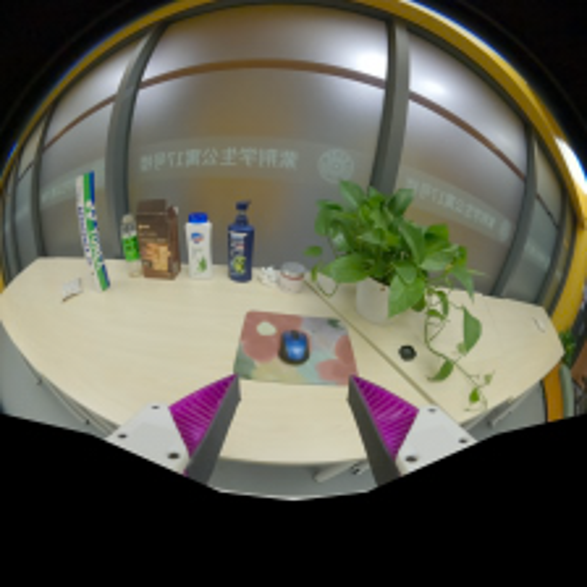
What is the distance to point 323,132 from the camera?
1.993ft

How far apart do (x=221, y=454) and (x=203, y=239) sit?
53.7cm

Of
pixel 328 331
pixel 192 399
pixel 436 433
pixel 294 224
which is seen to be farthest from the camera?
pixel 294 224

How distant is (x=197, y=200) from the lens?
0.72 m

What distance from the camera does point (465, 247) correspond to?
432 millimetres

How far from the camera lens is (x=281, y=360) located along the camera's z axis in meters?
0.46

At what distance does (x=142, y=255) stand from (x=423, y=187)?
1002 mm

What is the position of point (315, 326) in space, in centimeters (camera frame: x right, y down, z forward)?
(5.5, 8.3, 56.7)

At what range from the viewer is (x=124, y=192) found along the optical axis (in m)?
0.65

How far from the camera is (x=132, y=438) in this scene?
0.200 feet

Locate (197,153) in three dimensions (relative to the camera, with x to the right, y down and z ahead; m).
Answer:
(-0.328, -0.476, 0.625)

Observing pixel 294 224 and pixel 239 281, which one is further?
pixel 294 224

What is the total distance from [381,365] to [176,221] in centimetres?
68.9

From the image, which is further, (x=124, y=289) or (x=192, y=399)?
(x=124, y=289)

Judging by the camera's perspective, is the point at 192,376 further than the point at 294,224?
No

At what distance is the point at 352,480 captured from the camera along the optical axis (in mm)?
783

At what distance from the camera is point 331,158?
660 millimetres

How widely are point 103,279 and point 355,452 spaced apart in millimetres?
812

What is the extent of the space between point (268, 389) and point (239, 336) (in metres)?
0.15

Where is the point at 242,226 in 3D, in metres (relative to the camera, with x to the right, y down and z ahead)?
(-0.141, -0.181, 0.600)

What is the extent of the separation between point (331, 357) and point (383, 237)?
0.28 metres

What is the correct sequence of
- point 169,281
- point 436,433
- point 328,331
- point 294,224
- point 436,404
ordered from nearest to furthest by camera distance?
point 436,433 < point 436,404 < point 328,331 < point 169,281 < point 294,224

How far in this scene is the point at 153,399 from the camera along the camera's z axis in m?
0.33
